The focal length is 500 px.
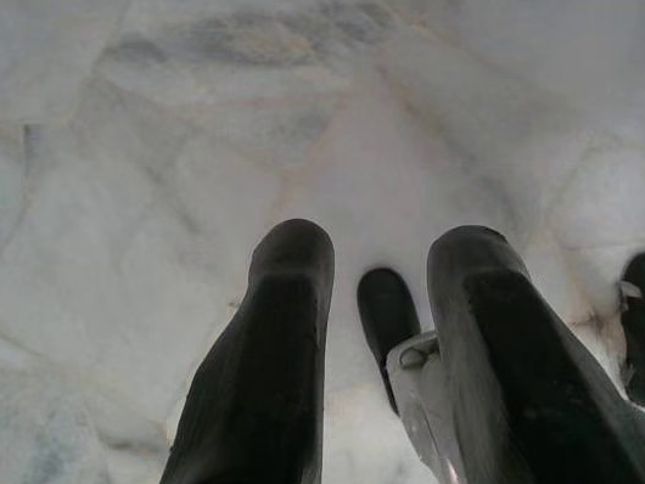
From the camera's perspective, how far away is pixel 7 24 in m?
0.66

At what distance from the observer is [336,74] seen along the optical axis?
24.28 inches

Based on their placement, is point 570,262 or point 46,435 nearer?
point 570,262

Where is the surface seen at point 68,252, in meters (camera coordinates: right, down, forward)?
(-0.337, 0.013, 0.666)

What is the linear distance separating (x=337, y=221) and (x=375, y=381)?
0.688 feet

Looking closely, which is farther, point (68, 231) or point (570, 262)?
point (68, 231)

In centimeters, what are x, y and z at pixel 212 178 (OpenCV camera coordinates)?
(-14.2, -8.3, 64.0)

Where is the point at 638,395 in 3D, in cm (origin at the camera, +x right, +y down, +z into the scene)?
(37.3, 18.2, 56.4)

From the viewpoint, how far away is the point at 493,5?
0.59 m

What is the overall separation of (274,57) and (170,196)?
22.4 centimetres

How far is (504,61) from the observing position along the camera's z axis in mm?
595

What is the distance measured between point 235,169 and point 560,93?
423 millimetres

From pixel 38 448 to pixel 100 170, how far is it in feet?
1.25

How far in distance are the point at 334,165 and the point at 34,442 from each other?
1.786 ft

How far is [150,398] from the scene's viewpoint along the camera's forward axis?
0.66 meters

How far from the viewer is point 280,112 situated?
626mm

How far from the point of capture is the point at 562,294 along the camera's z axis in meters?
0.61

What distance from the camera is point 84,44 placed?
2.138 ft

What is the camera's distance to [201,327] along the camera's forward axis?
0.65m

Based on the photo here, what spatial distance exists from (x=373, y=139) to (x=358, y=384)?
12.39 inches
